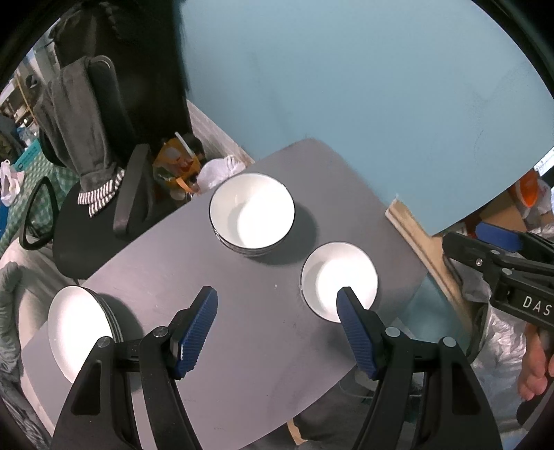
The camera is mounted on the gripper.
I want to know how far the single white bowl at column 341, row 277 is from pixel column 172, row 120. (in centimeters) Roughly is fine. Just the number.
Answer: 106
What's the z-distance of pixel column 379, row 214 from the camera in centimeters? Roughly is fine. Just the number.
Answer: 37
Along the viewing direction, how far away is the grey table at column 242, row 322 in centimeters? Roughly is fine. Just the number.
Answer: 28
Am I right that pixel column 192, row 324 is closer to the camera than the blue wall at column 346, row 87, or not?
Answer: yep
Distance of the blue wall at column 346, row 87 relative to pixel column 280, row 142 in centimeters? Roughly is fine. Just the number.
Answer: 27
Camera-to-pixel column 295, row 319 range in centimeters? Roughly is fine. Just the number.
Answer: 29
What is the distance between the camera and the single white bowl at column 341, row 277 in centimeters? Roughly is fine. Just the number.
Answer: 31
